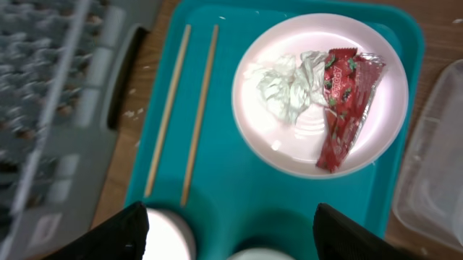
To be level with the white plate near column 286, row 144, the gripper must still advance 17.2 centimeters.
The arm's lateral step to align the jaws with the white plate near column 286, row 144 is 6.6 centimeters to the right.
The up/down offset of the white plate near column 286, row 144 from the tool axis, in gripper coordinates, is 6.0 centimeters down.
